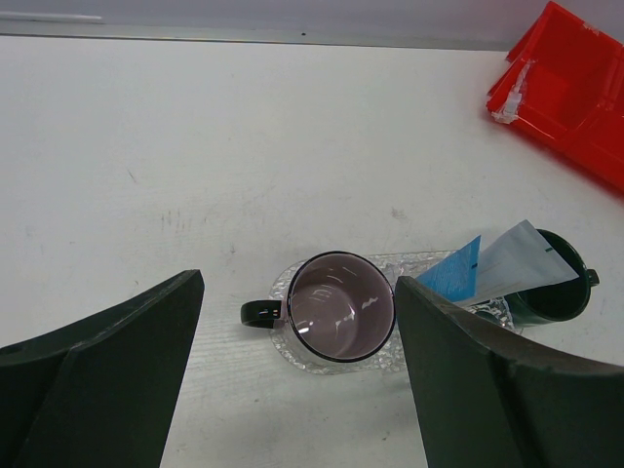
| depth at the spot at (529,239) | 26.2 centimetres |
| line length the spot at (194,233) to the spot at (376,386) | 23.8 centimetres |
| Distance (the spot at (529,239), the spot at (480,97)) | 36.0 centimetres |
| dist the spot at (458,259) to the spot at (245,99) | 32.0 centimetres |
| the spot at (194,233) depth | 39.3 centimetres |
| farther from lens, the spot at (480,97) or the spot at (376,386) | the spot at (480,97) |
